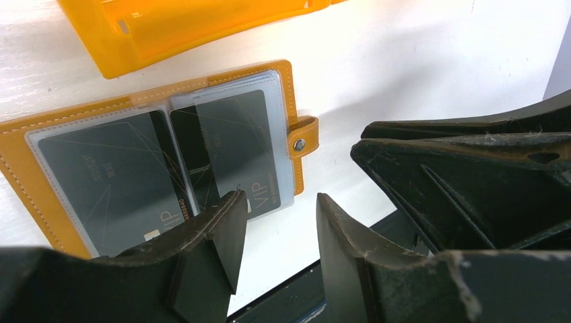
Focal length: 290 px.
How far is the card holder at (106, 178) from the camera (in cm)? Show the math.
Actual size ≈ 17.1 cm
Edge pixels: (20, 197), (317, 130)
Apparent size = √((317 - 20)² + (197 - 130)²) = 304 px
Depth = focal length × actual size / apparent size = 290 × 17.1 / 304 = 16.3 cm
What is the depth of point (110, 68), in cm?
11.1
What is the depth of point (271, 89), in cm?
18.9
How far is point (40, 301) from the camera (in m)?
0.03
